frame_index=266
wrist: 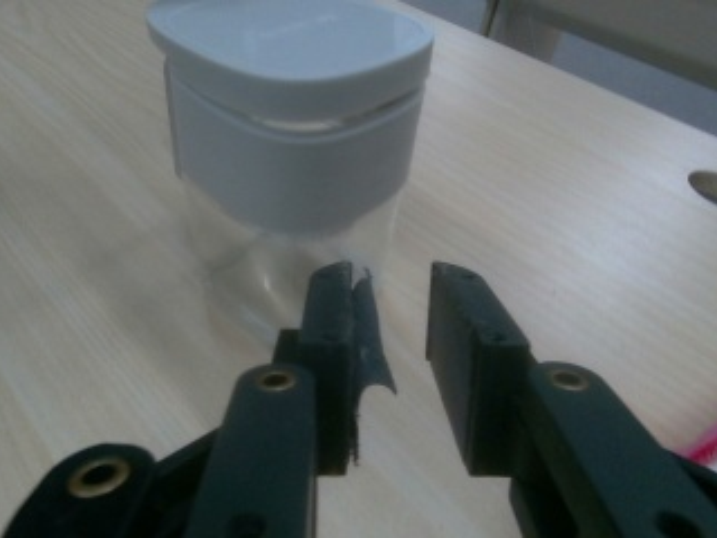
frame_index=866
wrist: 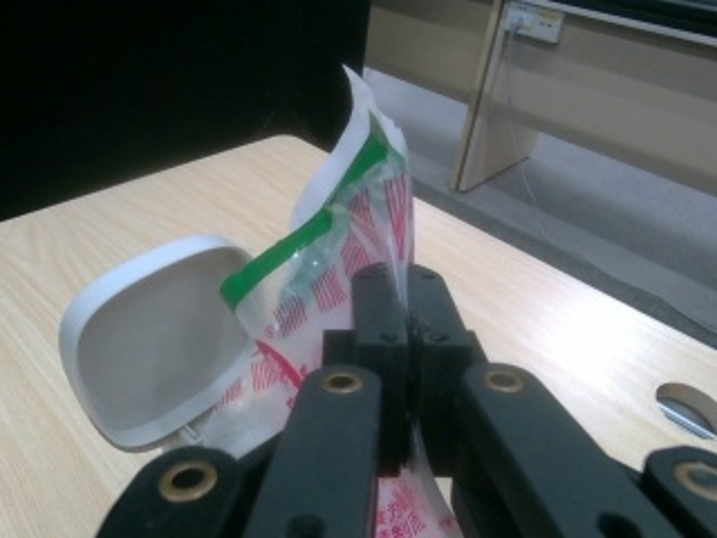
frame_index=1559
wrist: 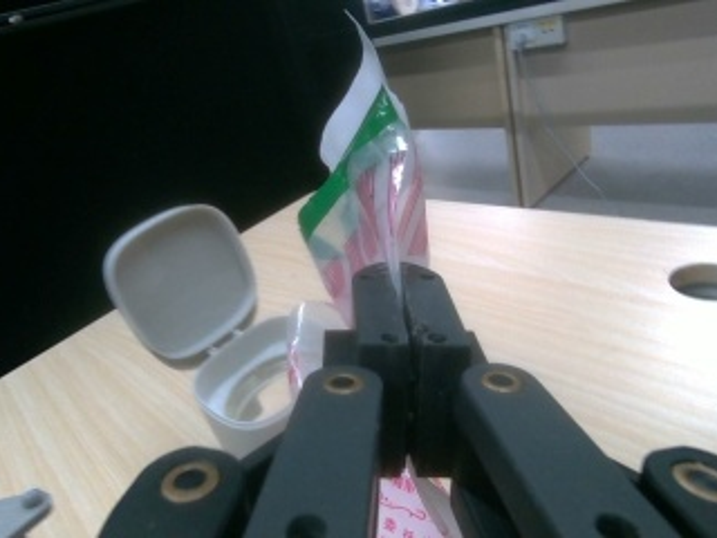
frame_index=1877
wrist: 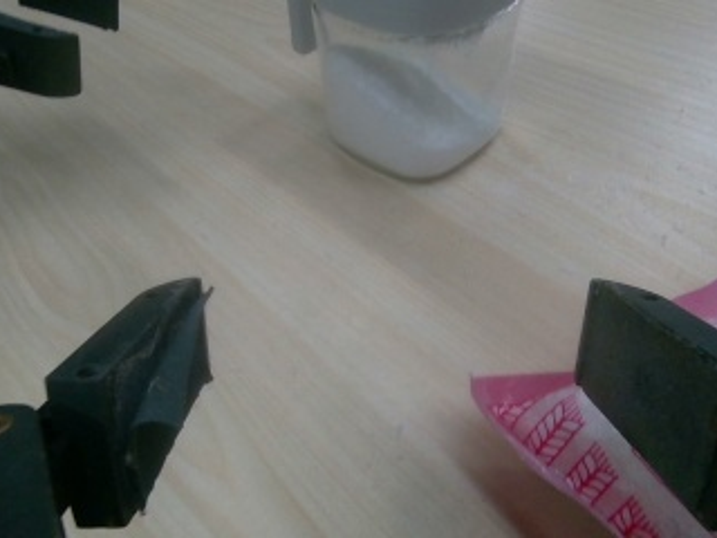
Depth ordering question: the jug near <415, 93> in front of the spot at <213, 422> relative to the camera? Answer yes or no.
No.
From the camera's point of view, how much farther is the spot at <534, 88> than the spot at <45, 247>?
By about 5.2 cm.
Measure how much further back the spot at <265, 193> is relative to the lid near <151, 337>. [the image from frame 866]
It's 36.9 cm farther away.
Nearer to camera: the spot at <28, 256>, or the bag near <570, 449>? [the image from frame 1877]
The closer one is the bag near <570, 449>.
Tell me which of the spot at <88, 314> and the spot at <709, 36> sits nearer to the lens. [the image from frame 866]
The spot at <88, 314>, by the look of it.
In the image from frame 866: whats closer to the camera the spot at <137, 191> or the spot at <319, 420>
That's the spot at <319, 420>.
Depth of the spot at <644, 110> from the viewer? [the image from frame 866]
Looks like 142.2 cm.
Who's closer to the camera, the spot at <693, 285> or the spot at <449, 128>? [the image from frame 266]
The spot at <693, 285> sits closer.
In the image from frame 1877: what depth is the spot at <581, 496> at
Close to 11.6 cm.
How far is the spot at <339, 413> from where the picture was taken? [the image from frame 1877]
That's 15.7 cm.
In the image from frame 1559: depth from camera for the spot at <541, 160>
Somewhere near 187.7 cm.
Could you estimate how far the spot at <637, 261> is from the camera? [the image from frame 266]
Somewhere near 27.9 cm.
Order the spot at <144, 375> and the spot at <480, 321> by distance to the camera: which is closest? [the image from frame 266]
The spot at <480, 321> is closer.
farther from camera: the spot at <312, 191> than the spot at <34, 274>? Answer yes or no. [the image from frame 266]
No.
